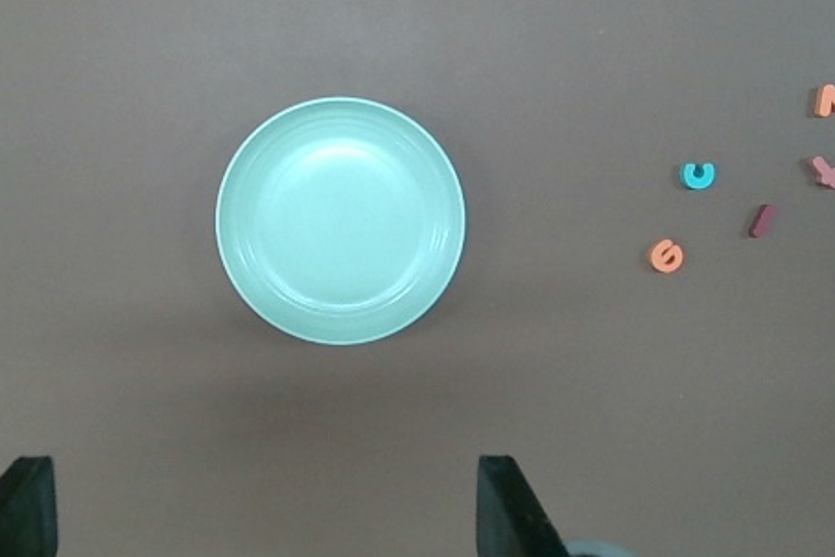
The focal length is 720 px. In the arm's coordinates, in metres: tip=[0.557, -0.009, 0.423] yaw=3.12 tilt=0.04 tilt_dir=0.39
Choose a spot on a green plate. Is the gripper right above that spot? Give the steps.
Green plate: pixel (338, 198)
Going straight down, the gripper lands at: (322, 223)
Offset right in the picture ~ 0.013 m
Offset up in the picture ~ 0.020 m
Picture right, in the arm's axes = (cos(yaw), sin(yaw)) = (cos(3.12), sin(3.12)) = (-1.000, 0.022)
Picture up, in the arm's axes = (-sin(yaw), cos(yaw)) = (-0.022, -1.000)
Move = offset right * picture right + offset up * picture up = 0.013 * (-1.000, 0.022) + 0.020 * (-0.022, -1.000) = (-0.013, -0.020) m
New position = tip + move = (0.557, -0.009) + (-0.013, -0.020) = (0.544, -0.029) m
Length of the move = sqrt((-0.013)**2 + (-0.020)**2) = 0.024 m
Lined up (within 0.02 m)? 0.024 >= 0.02, so no
